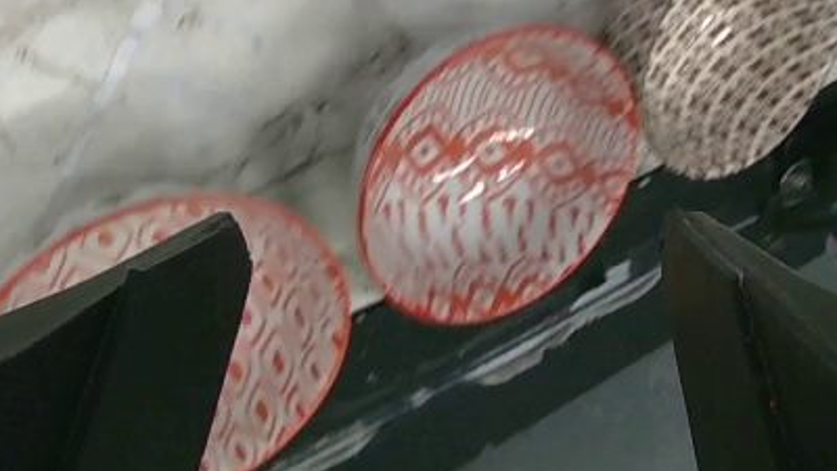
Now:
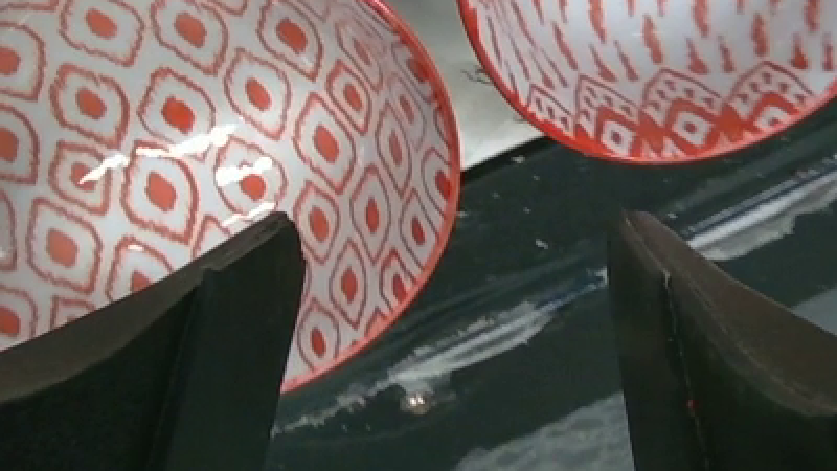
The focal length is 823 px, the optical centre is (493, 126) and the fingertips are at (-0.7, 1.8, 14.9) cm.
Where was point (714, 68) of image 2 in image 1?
[495, 259]
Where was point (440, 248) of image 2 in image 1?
[330, 382]
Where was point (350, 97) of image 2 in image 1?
[266, 283]
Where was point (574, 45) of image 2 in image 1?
[411, 246]
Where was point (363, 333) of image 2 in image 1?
[273, 444]
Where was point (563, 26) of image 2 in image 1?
[404, 233]
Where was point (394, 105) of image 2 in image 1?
[303, 289]
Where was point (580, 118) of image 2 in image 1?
[419, 295]
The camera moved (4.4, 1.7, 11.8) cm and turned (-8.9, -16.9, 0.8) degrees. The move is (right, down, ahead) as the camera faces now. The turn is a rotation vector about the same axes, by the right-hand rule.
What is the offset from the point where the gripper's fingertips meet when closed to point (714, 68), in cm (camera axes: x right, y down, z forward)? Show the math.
In image 1: (495, 259)
Lens distortion: small
Without the rotation = (495, 259) rotated by (8.9, 16.9, -0.8) degrees = (745, 130)
Parallax in y = 130 - 68 = 62 px
Pixels from centre = 130 - 126 = 4 px
Depth = (focal length * move down - pixels from centre * move ahead) / parallax = (823 * 1.7 - 4 * 11.8) / 62 = (1399.1 - 47.2) / 62 = 1351.9 / 62 = 21.8 cm
Right of the camera = (x - centre x) * depth / focal length = (714 - 493) * 21.8 / 823 = 5.9 cm
Down from the camera = (y - centre y) * depth / focal length = (68 - 126) * 21.8 / 823 = -1.5 cm
From the fingertips = (right, down, depth) - fingertips = (5.9, -1.5, 21.8) - (-0.7, 1.8, 14.9) = (6.6, -3.3, 6.9) cm
Is that point where the fingertips would close? no
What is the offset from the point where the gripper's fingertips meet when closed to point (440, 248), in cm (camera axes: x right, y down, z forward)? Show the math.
In image 1: (330, 382)
Lens distortion: small
Without the rotation = (330, 382) rotated by (8.9, 16.9, -0.8) degrees = (579, 244)
Parallax in x = 579 - 440 = 139 px
Pixels from centre = 579 - 493 = 86 px
Depth = (focal length * move right - pixels from centre * move ahead) / parallax = (823 * 4.4 - 86 * 11.8) / 139 = (3621.2 - 1014.8) / 139 = 2606.4 / 139 = 18.8 cm
Right of the camera = (x - centre x) * depth / focal length = (440 - 493) * 18.8 / 823 = -1.2 cm
Down from the camera = (y - centre y) * depth / focal length = (248 - 126) * 18.8 / 823 = 2.8 cm
From the fingertips = (right, down, depth) - fingertips = (-1.2, 2.8, 18.8) - (-0.7, 1.8, 14.9) = (-0.5, 1.0, 3.9) cm
Is that point where the fingertips would close? no
